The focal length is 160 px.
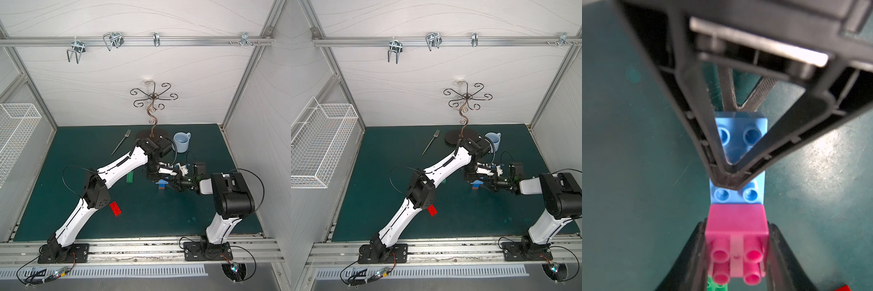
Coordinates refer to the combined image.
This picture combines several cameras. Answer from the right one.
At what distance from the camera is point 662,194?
187 mm

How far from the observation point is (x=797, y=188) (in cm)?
17.4

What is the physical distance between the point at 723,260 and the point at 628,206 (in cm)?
16.0

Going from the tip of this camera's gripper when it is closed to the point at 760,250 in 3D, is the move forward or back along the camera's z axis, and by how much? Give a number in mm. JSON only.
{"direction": "back", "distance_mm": 19}

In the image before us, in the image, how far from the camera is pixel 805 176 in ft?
0.554

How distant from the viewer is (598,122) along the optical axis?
0.165m

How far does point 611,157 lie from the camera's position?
176mm

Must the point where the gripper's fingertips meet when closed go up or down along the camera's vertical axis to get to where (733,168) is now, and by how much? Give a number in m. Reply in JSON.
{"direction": "up", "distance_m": 0.038}

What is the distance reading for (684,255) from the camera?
0.071 metres

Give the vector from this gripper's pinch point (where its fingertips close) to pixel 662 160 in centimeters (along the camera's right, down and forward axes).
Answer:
(-7.3, -3.4, 7.7)

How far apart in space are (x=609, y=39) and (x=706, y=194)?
0.521 feet

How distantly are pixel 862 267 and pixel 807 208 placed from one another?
12.4cm

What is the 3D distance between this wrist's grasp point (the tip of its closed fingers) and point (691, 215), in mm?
112

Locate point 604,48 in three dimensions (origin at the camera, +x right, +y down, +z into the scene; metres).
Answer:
(-0.103, -0.077, 0.143)

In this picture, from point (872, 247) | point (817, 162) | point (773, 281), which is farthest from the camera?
point (872, 247)

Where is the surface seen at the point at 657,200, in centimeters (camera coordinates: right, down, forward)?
(-7.8, 5.8, 19.0)

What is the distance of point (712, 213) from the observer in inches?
3.52

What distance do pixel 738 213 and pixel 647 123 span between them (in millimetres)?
122

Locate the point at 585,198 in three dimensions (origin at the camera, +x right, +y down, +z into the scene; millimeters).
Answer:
(-157, 55, 195)

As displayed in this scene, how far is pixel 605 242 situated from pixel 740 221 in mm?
217

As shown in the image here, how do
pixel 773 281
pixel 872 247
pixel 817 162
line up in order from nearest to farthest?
1. pixel 773 281
2. pixel 817 162
3. pixel 872 247

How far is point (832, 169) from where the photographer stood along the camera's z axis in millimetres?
164

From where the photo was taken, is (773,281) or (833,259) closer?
(773,281)

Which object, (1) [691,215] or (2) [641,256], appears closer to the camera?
(1) [691,215]

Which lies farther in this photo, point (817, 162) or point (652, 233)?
point (652, 233)

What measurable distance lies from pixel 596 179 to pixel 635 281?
150 millimetres

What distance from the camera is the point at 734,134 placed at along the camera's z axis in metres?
0.088
